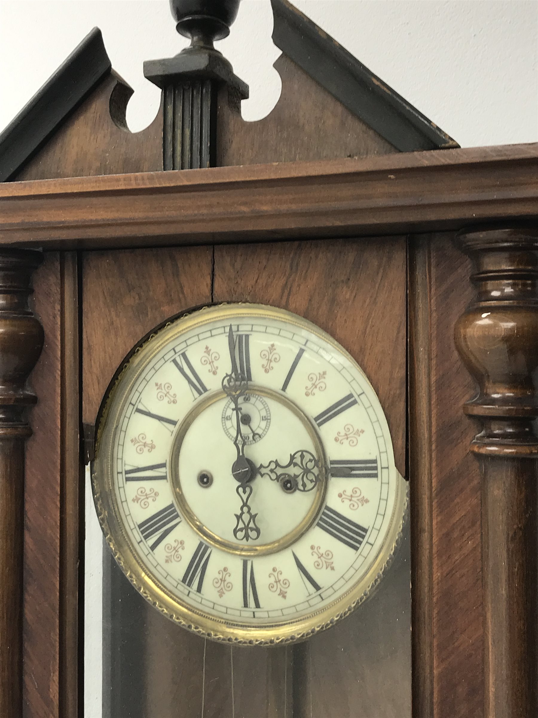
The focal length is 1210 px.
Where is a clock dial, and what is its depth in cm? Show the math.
Location: (248, 474)
Edge pixels: (199, 310), (297, 637)
Size in the image = √((297 − 199)² + (637 − 310)²) = 341 px
Actual size ≈ 19.0 cm
Depth = focal length × actual size ÷ size in the image = 1210 × 19.0 ÷ 341 = 67.4 cm
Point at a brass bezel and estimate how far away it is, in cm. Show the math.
Location: (123, 539)
Edge pixels: (140, 347), (298, 640)
Size in the image = √((298 − 140)² + (640 − 347)²) = 333 px
Actual size ≈ 18.8 cm
Depth = focal length × actual size ÷ size in the image = 1210 × 18.8 ÷ 333 = 68.3 cm
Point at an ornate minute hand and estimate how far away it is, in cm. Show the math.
Location: (242, 462)
Edge pixels: (231, 325), (248, 540)
Size in the image = √((248 − 231)² + (540 − 325)²) = 216 px
Actual size ≈ 12.0 cm
Depth = focal length × actual size ÷ size in the image = 1210 × 12.0 ÷ 216 = 67.2 cm
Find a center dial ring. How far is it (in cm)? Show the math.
Location: (224, 485)
Edge pixels: (196, 403), (291, 544)
Size in the image = √((291 − 196)² + (544 − 403)²) = 170 px
Actual size ≈ 9.4 cm
Depth = focal length × actual size ÷ size in the image = 1210 × 9.4 ÷ 170 = 66.9 cm
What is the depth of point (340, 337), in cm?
65.6
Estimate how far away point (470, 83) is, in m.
0.866
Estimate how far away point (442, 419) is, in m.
0.635
